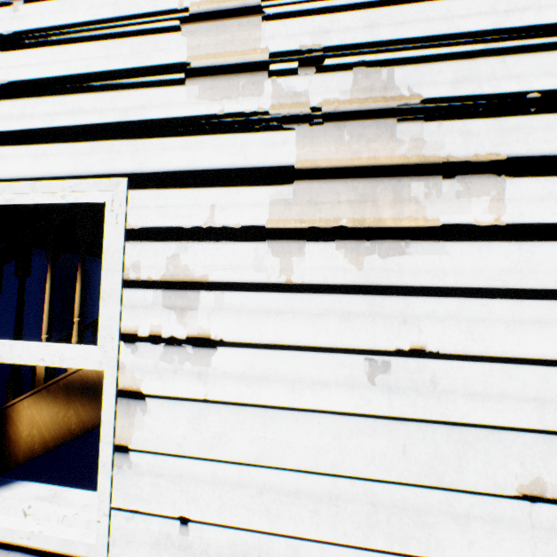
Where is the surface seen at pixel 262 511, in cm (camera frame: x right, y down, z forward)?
(-6, 90, 110)

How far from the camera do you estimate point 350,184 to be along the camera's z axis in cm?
111

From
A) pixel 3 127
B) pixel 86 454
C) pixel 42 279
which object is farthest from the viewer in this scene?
pixel 42 279

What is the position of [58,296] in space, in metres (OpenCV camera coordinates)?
(-7.31, 0.60, 9.37)

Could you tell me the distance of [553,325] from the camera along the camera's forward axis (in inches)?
38.6

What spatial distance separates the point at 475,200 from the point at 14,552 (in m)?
2.40

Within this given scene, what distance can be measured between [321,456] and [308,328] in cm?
48

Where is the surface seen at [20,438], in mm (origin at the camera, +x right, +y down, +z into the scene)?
(-1377, 854, 1512)

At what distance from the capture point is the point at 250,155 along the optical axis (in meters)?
1.17

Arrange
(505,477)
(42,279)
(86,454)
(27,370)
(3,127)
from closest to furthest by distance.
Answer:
(505,477), (3,127), (86,454), (27,370), (42,279)

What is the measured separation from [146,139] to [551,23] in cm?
161

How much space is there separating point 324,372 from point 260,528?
2.13 ft

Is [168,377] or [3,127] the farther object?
[3,127]

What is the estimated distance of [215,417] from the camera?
1.14m

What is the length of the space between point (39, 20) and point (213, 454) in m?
2.17

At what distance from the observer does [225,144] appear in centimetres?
119

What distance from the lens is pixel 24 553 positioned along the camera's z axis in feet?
4.06

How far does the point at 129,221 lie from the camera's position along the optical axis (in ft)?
4.08

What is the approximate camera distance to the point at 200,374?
1.16m

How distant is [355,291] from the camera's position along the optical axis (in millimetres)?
1083

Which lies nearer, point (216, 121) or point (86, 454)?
point (216, 121)

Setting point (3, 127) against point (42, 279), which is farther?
point (42, 279)

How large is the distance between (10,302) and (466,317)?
35.8ft
